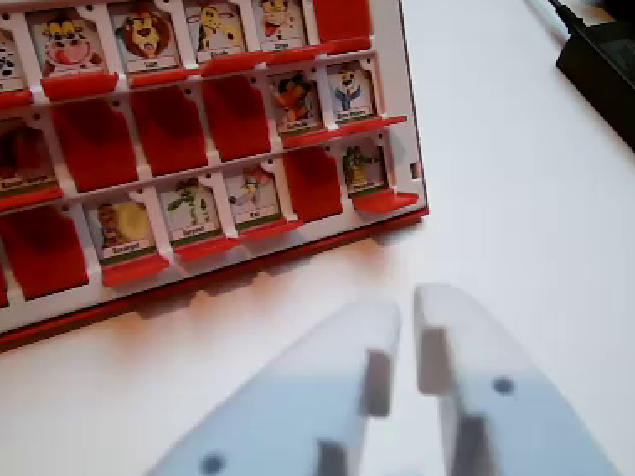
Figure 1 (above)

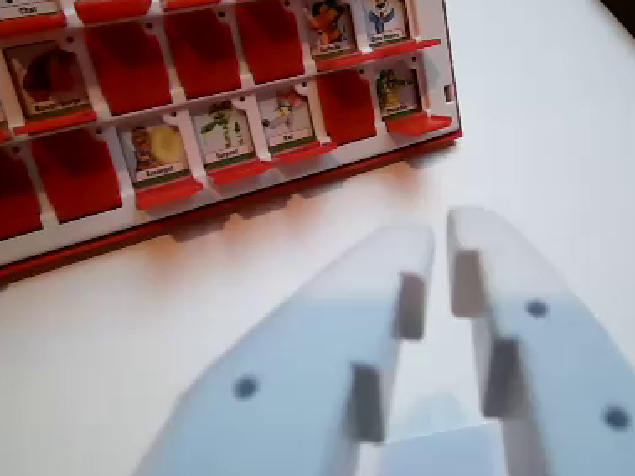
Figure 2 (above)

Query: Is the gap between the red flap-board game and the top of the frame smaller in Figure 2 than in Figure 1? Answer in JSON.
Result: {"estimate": "yes"}
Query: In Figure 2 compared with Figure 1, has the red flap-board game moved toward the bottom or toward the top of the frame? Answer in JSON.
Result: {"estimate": "toward the top"}
